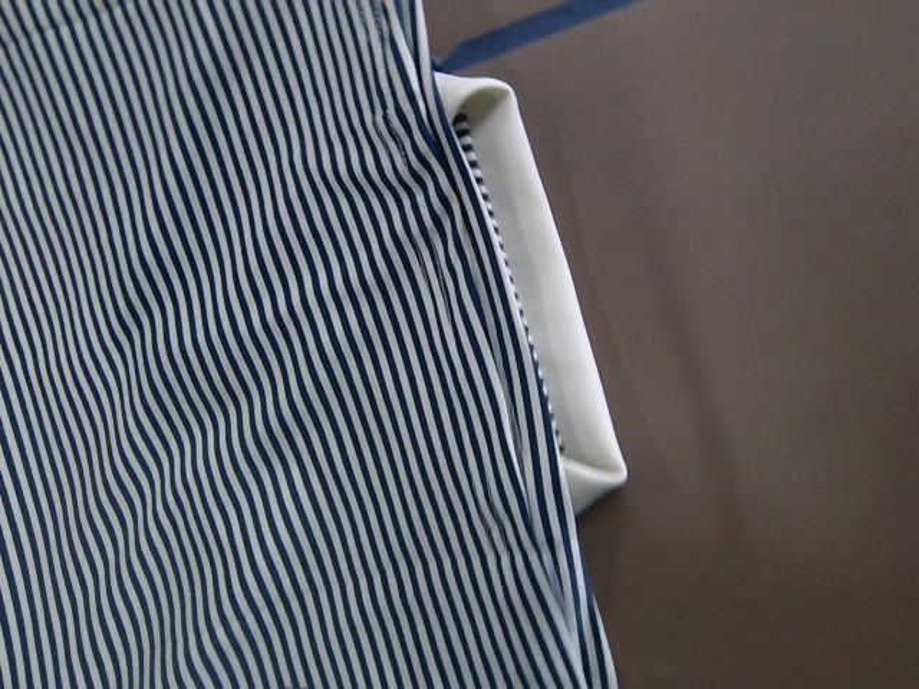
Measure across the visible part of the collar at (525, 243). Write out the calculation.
True size ≈ 16.2 cm
Edge pixels: (472, 77), (606, 492)
Size in pixels = sqrt((606 - 472)^2 + (492 - 77)^2) = 436 px
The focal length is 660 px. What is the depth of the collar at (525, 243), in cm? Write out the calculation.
Distance from the camera = focal length * true size / size in pixels = 660 * 16.2 / 436 = 24.5 cm
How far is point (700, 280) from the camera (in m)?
0.245
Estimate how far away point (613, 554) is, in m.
0.255
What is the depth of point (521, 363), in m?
0.246
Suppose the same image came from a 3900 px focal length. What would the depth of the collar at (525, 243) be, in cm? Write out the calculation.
Distance from the camera = focal length * true size / size in pixels = 3900 * 16.2 / 436 = 144.9 cm
